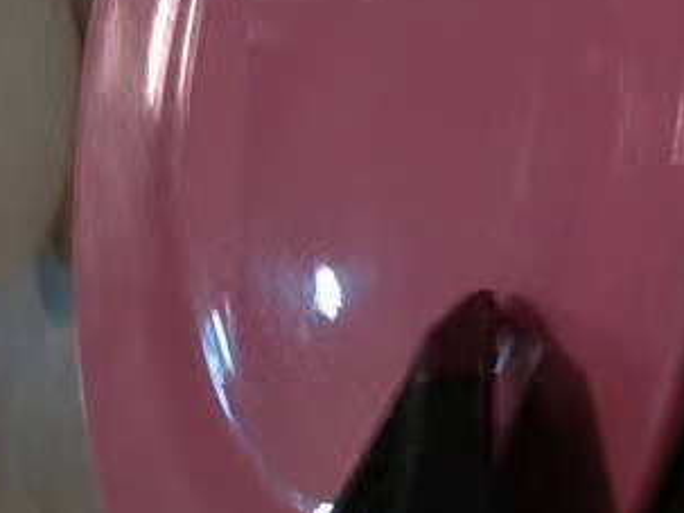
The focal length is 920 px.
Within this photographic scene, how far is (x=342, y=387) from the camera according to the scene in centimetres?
15.3

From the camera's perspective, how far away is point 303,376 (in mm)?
166

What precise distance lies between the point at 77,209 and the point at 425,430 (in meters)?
0.167

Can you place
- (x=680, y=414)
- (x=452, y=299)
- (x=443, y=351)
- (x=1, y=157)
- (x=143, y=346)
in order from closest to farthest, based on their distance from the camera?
(x=680, y=414) → (x=443, y=351) → (x=452, y=299) → (x=143, y=346) → (x=1, y=157)

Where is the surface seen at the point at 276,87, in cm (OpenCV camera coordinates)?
(-1.2, -3.3, 18.2)

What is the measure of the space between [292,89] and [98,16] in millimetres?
74

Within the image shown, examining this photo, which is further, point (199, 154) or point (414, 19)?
point (199, 154)

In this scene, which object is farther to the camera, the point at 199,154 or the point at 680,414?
the point at 199,154

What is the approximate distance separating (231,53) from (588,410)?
0.141m

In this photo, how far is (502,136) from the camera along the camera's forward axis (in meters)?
0.118

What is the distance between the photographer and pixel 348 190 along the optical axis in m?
0.153

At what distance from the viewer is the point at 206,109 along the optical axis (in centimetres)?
20.8

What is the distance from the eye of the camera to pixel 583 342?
0.085 meters

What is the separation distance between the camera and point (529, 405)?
0.284 feet

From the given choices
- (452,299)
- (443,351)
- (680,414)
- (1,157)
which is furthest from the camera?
(1,157)

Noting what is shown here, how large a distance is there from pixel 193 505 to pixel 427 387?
0.355ft

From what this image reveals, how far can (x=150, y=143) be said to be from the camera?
22.0 centimetres

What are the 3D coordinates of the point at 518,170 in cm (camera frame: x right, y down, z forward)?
(2.2, -1.1, 11.5)

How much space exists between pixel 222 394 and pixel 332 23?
0.076 m

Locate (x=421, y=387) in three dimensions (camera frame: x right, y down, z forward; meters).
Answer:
(0.007, 0.012, 0.086)

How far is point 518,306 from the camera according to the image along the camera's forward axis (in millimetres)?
104

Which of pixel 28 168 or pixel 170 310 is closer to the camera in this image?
pixel 170 310

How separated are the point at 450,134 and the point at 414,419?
0.057 m
